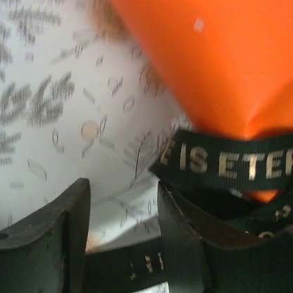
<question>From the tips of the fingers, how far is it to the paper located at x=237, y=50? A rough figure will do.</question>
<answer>~9 centimetres</answer>
